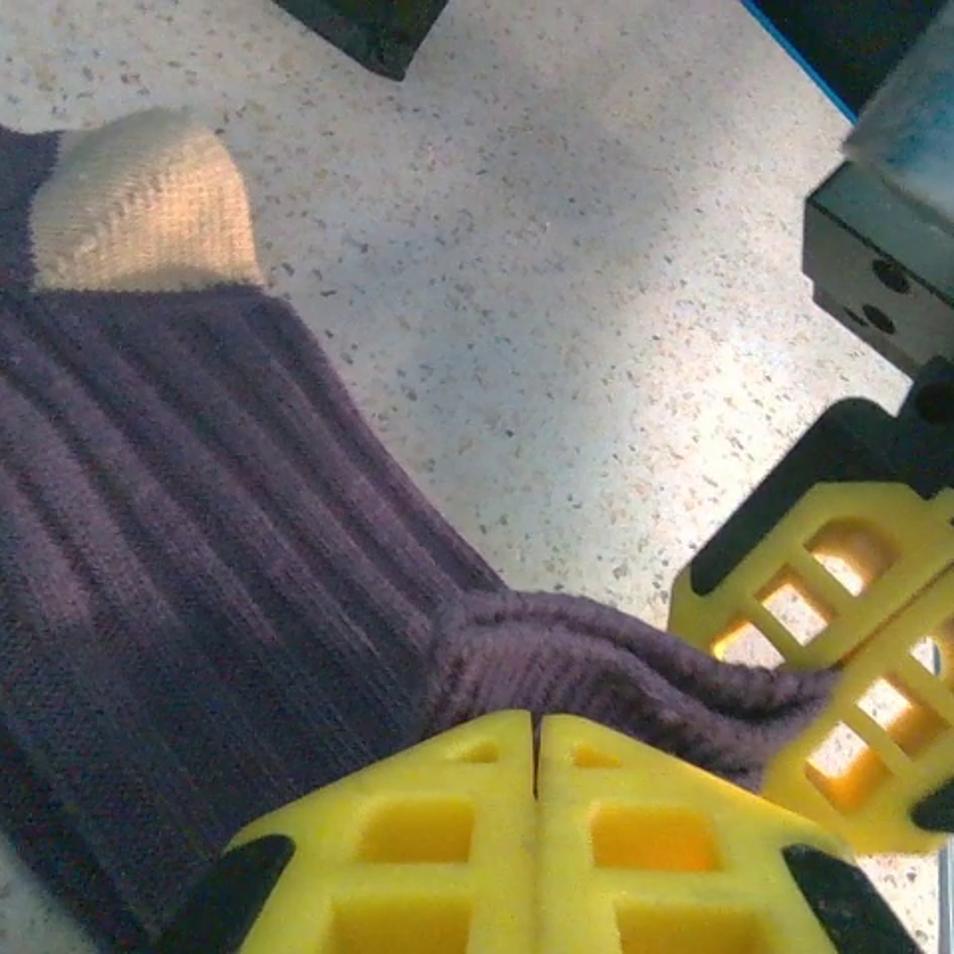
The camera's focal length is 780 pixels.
[request] To get my fingers lined up with the sock @ 181,605, which way and how far do I move sideways? Use a full sentence.
[reply] Seen from the wrist camera, the sock @ 181,605 is offset from the fingertips by 59mm left.
[request] Along the approach vector, what's the offset from the TCP to the sock @ 181,605? Use a full sentence.
[reply] In the pointing direction, the distance still to close between the jaws and the sock @ 181,605 is 37mm.
